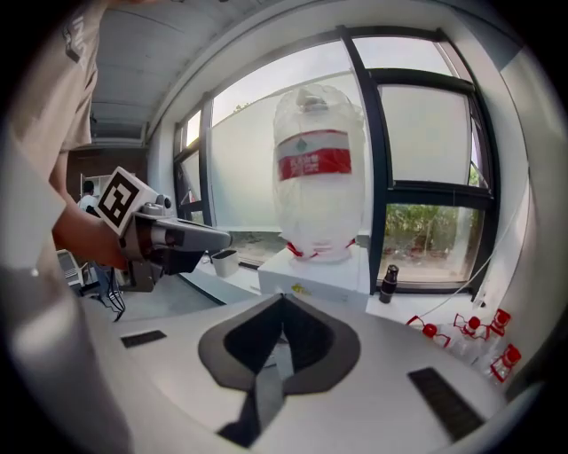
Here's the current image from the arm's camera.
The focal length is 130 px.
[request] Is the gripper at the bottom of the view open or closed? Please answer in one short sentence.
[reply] The black jaws of the gripper appear to be open.
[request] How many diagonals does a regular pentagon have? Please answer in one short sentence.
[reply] A regular pentagon has five diagonals.
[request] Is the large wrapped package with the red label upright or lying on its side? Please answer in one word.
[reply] Upright
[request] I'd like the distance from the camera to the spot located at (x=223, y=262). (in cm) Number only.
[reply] 110.0
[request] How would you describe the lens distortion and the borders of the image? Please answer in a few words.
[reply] Strong fisheye distortion with dark corners
